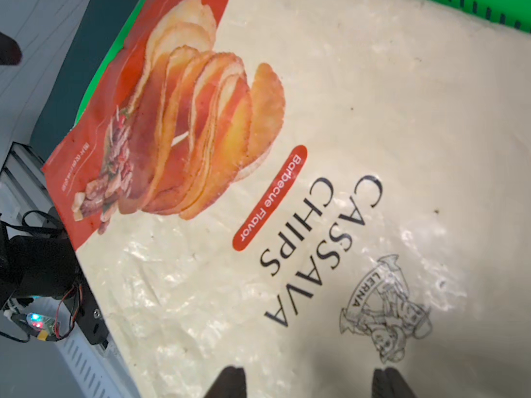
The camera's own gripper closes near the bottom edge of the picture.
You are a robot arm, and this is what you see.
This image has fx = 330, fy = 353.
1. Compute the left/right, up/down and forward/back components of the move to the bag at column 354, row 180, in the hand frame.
Right: 2.0cm, up: 3.8cm, forward: 5.5cm
